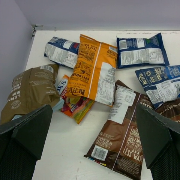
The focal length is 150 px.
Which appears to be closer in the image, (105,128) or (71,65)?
(105,128)

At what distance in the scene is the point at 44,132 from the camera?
137 millimetres

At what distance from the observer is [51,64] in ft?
1.843

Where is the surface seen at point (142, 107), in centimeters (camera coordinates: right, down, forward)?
(4.9, 1.6, 13.2)

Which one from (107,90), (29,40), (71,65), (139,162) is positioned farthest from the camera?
(29,40)

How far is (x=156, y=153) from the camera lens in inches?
3.74

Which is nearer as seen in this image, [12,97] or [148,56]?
[12,97]

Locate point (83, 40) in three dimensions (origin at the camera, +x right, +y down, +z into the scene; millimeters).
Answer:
(-24, -182, 544)

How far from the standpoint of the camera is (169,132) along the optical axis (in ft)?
0.266

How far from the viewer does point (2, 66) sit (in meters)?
0.544

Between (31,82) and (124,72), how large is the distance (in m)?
0.323

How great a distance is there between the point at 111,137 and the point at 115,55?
289mm

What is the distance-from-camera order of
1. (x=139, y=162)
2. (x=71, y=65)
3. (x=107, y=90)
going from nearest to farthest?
(x=139, y=162) → (x=107, y=90) → (x=71, y=65)

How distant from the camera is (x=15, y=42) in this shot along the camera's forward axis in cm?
60.8

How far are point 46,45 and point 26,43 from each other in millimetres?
184

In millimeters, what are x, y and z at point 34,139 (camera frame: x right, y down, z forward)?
(-43, 39, 116)

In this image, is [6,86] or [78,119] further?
[6,86]

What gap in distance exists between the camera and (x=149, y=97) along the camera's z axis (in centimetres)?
43.3

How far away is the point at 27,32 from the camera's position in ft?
2.267

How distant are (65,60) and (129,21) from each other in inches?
12.85

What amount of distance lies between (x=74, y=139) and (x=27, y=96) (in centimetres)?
20.3

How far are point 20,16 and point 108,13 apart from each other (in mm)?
369

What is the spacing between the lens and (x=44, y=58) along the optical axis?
2.043 feet
